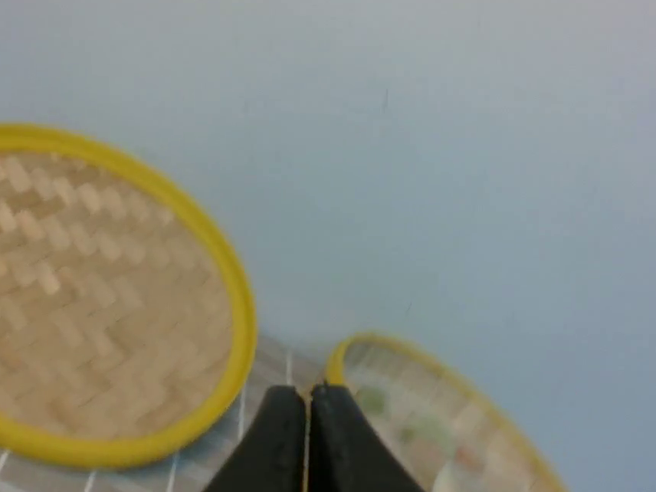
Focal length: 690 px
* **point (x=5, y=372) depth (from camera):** 39.4cm
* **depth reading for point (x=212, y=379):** 47.1cm
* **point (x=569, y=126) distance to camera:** 60.5cm
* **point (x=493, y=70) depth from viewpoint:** 57.8cm
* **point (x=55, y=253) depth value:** 47.4cm
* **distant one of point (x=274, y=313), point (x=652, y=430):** point (x=652, y=430)
